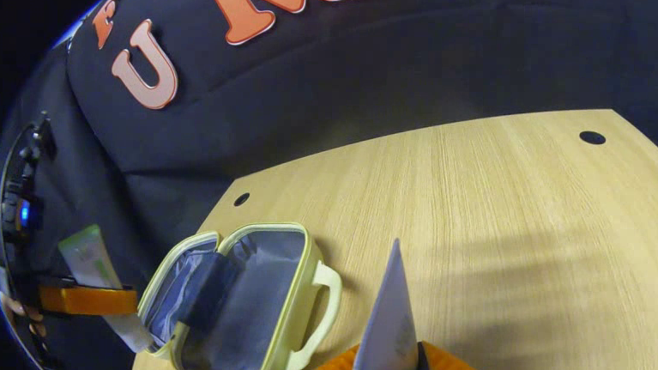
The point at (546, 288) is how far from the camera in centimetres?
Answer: approx. 21.4 cm
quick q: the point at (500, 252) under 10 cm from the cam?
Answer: no
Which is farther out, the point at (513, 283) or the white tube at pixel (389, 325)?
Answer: the point at (513, 283)
